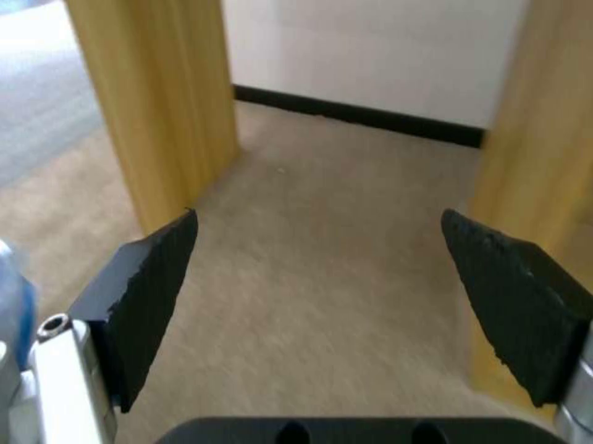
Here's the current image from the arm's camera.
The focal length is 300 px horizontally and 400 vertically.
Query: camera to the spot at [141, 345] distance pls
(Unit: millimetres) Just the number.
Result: 85
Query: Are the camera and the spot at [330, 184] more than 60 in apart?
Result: no
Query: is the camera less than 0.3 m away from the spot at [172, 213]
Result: no
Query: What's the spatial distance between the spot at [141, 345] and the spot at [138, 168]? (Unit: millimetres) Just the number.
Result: 655
